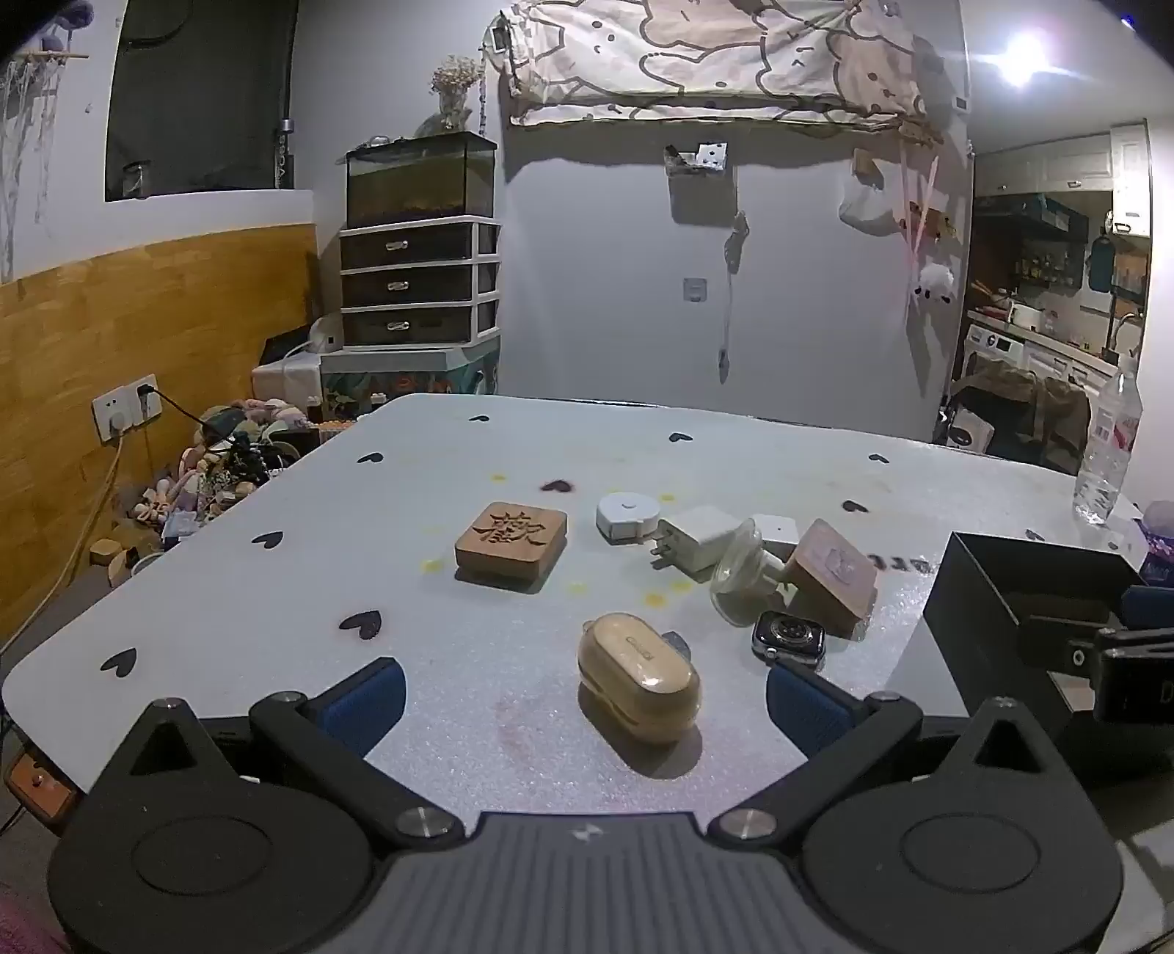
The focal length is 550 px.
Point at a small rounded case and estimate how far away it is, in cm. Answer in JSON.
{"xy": [637, 679], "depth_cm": 24.5}
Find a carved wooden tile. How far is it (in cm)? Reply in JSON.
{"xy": [512, 541], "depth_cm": 38.2}
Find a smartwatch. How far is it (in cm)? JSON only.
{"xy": [789, 637], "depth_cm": 30.8}
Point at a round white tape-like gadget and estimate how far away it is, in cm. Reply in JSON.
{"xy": [624, 516], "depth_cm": 42.6}
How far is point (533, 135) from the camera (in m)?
1.023
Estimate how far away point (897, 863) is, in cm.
4.6
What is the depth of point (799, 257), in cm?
106.4
